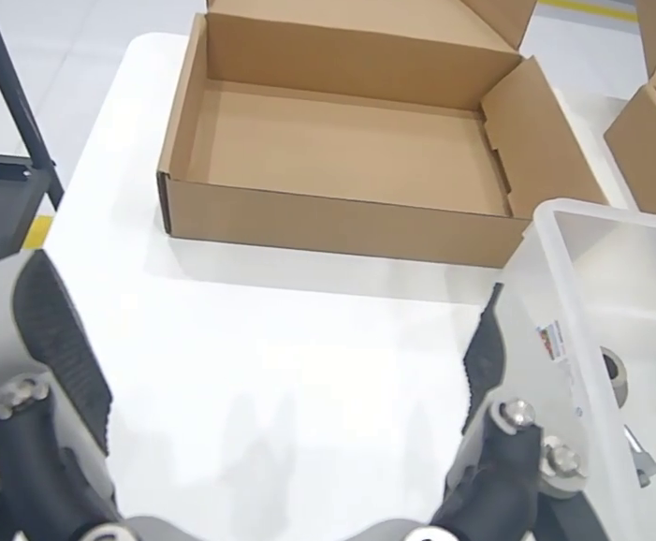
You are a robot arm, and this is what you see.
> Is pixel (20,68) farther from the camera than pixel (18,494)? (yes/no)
Yes.
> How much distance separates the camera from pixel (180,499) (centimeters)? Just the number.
23.5
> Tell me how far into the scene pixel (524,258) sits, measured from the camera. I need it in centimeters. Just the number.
31.8
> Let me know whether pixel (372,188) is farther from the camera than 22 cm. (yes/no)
Yes.
